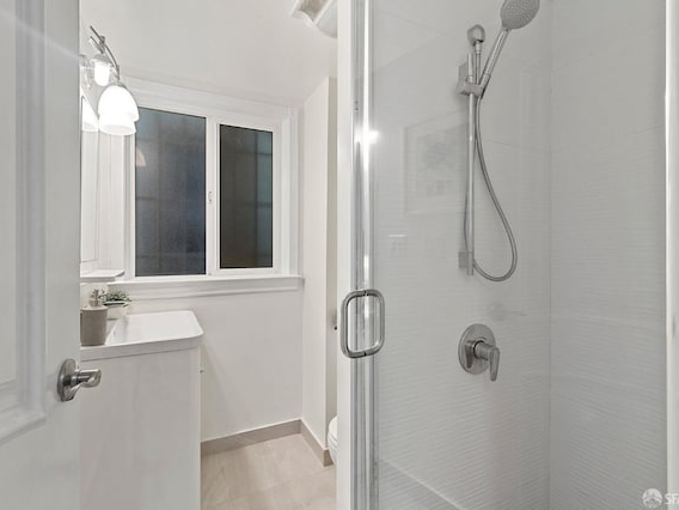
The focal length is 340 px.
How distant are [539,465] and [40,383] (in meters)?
1.26

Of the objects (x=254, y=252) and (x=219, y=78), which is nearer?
(x=219, y=78)

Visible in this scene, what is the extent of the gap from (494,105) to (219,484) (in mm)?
2046

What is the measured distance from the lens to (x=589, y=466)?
916mm

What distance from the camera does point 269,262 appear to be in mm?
2320

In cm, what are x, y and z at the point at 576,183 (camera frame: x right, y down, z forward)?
(64, -19, 92)

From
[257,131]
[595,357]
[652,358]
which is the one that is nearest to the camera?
[652,358]

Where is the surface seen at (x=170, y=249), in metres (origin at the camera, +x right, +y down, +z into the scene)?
(-1.01, -0.03, 2.05)

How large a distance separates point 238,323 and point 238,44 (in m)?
1.47

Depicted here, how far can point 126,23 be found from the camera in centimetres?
140

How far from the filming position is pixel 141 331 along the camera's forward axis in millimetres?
1482

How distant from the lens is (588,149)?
890 millimetres

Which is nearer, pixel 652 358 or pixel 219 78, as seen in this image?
pixel 652 358

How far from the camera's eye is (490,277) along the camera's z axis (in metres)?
1.05

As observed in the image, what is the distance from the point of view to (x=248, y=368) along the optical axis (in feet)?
6.86

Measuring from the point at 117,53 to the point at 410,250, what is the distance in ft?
5.58

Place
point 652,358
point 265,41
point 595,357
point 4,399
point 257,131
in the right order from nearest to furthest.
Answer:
point 4,399 → point 652,358 → point 595,357 → point 265,41 → point 257,131

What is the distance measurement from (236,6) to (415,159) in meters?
0.96

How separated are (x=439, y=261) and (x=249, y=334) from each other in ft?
4.73

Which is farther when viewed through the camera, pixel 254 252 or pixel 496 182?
pixel 254 252

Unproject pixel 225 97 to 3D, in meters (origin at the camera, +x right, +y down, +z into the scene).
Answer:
(-0.70, -0.96, 2.10)

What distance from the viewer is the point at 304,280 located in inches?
87.9

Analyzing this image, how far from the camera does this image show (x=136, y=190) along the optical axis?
1958mm
